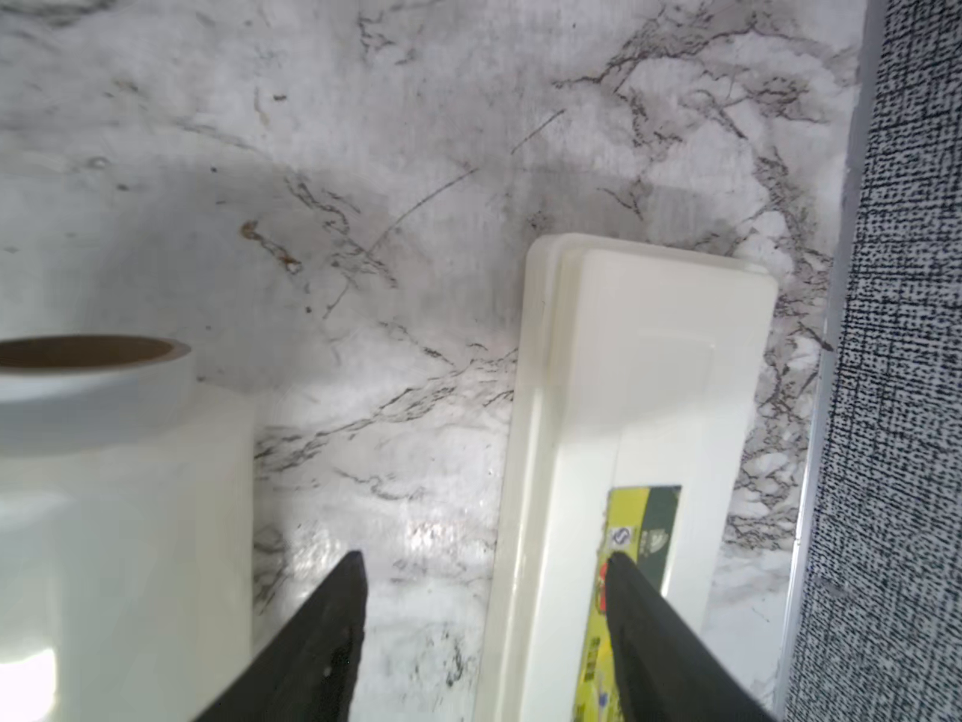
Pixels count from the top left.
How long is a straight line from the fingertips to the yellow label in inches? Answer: 2.7
